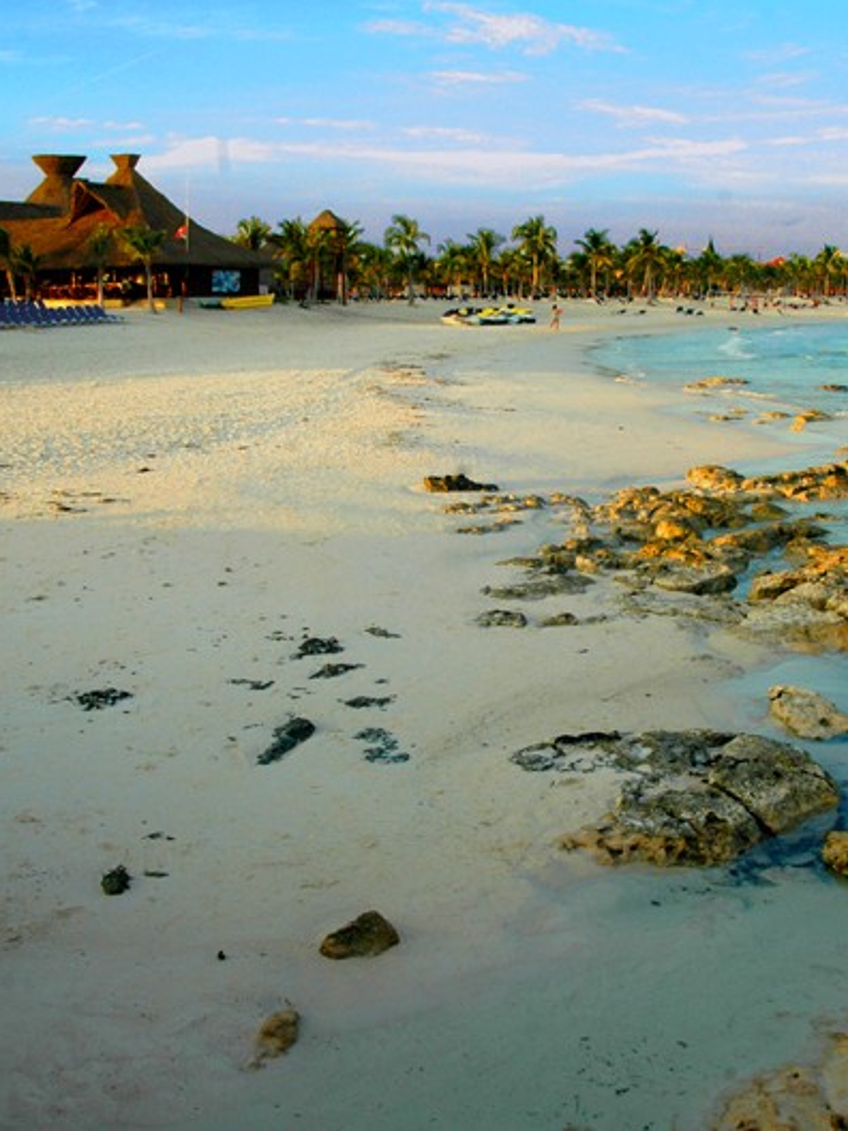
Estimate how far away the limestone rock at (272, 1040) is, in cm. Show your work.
Opposite edges: (288, 1005), (258, 1067)
Real size ≈ 33.4 cm
Size in the image = √((288 - 258)² + (1067 - 1005)²) = 69 px
Focal length ≈ 1080 px
Distance from the camera = focal length · real size / size in the image = 1080 · 33.4 / 69 = 522.8 cm
